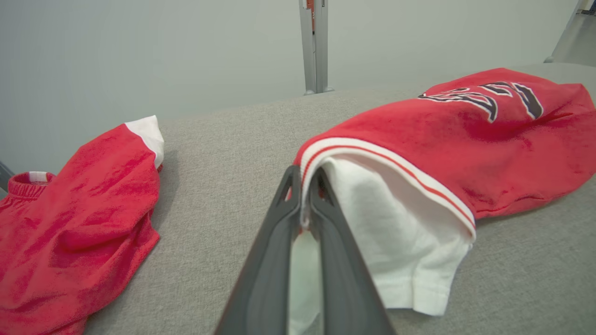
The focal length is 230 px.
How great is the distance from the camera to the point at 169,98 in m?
0.646

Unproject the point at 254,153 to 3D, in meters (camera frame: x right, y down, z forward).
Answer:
(-0.051, -0.008, 0.274)

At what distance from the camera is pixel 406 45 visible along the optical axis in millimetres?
694

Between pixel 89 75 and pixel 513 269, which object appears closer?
pixel 513 269

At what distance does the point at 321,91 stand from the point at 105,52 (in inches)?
23.24

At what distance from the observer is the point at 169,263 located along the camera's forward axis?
181mm

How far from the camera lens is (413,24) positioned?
659mm

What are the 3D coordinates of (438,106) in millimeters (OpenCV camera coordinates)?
(94, -36, 148)

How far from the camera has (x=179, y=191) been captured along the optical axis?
0.239 metres

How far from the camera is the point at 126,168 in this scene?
8.29 inches

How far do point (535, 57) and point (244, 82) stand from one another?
1.096 meters

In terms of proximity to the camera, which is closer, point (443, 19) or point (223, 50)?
point (223, 50)

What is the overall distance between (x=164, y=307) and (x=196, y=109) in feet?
2.029

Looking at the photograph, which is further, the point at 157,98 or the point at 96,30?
the point at 157,98

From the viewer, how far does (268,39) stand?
609 millimetres

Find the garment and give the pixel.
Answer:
(442, 153)

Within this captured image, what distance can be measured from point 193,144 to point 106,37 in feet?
1.563

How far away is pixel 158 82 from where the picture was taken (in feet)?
2.017
